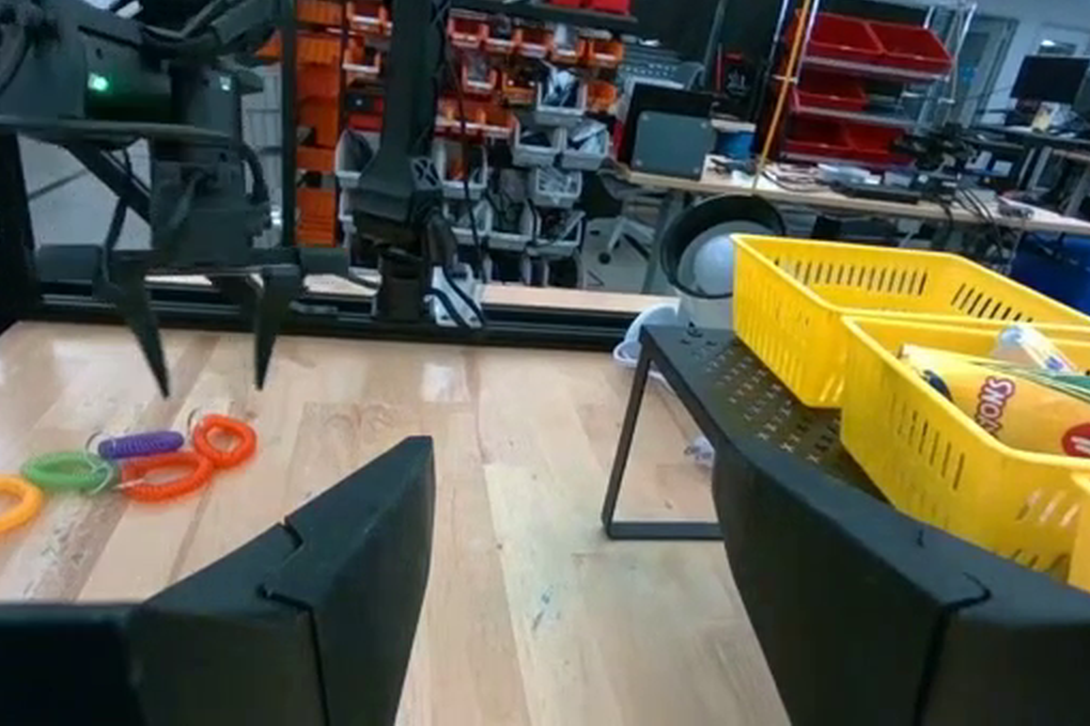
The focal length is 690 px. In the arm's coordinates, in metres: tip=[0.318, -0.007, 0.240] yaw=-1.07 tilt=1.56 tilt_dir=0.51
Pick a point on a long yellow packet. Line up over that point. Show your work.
Long yellow packet: at (1069, 415)
Where the gripper would land: below the image
Gap right in the image ≈ 0.176 m
Gap up in the image ≈ 0.105 m
Image right, in the arm's axes = (cos(yaw), sin(yaw)) = (cos(-1.07), sin(-1.07)) = (0.480, -0.877)
Image up, in the arm's axes = (-sin(yaw), cos(yaw)) = (0.877, 0.480)
Move = gap right · image right + gap up · image up = 0.176 · (0.480, -0.877) + 0.105 · (0.877, 0.480) = (0.177, -0.104) m
New position = tip + move = (0.318, -0.007) + (0.177, -0.104) = (0.495, -0.111) m
Distance to move = √(0.177² + (-0.104)²) = 0.205 m
Lined up already (within 0.02 m)? 0.205 ≥ 0.02, so no
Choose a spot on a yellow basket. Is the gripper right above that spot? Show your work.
Yellow basket: at (781, 323)
Where the gripper would land: below the image
Gap right in the image ≈ 0.132 m
Gap up in the image ≈ 0.232 m
Image right, in the arm's axes = (cos(yaw), sin(yaw)) = (cos(-1.07), sin(-1.07)) = (0.480, -0.877)
Image up, in the arm's axes = (-sin(yaw), cos(yaw)) = (0.877, 0.480)
Move = gap right · image right + gap up · image up = 0.132 · (0.480, -0.877) + 0.232 · (0.877, 0.480) = (0.267, -0.004) m
New position = tip + move = (0.318, -0.007) + (0.267, -0.004) = (0.585, -0.011) m
Distance to move = √(0.267² + (-0.004)²) = 0.267 m
Lined up (within 0.02 m)? 0.267 ≥ 0.02, so no
